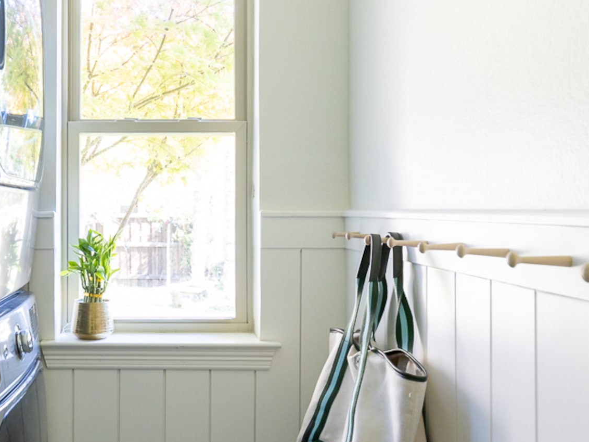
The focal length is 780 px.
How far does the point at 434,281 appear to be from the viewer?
4.70 feet

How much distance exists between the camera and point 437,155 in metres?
1.44

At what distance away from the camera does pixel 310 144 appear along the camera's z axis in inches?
81.8

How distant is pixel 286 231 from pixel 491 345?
939 mm

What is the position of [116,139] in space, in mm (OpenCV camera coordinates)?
(-507, -230, 2141)

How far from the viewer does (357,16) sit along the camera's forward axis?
1997 mm

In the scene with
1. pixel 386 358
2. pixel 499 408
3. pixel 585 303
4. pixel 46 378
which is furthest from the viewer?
pixel 46 378

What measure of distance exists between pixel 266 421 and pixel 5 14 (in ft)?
3.95

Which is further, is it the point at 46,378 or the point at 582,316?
the point at 46,378

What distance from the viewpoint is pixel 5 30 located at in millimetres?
1405

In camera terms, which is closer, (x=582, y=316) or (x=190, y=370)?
(x=582, y=316)

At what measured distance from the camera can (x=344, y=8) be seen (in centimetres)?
208

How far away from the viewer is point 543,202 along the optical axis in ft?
3.40

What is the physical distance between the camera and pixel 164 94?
2163 millimetres

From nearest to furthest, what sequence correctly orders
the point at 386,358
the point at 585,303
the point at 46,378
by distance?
the point at 585,303 → the point at 386,358 → the point at 46,378

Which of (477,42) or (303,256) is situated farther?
(303,256)

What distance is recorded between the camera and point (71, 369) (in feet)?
6.42

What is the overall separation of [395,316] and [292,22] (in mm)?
894

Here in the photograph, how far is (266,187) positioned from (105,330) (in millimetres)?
564

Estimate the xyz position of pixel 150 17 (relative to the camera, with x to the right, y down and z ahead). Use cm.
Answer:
(-41, -58, 216)

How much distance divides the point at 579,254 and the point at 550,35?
288mm

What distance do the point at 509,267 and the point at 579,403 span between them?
194mm

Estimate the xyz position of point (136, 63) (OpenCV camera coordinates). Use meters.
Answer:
(-0.45, -0.45, 2.15)
